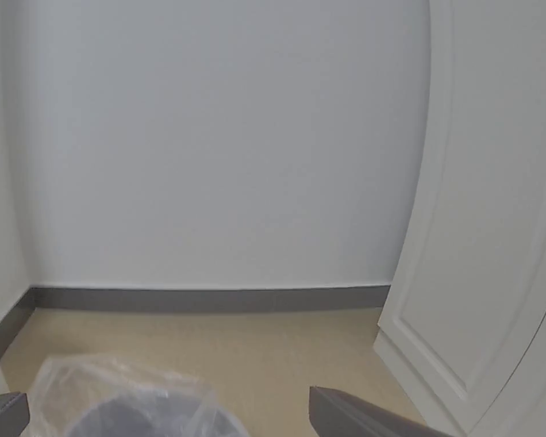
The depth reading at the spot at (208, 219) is 82.9 cm.
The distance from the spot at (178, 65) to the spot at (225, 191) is 35.4 cm.
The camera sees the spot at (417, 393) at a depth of 67.9 cm.
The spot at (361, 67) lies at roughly 84.1 cm from the camera.
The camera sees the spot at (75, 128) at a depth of 64.2 cm.
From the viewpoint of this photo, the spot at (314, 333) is 91.1 cm away.
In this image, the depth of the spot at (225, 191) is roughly 82.0 cm.
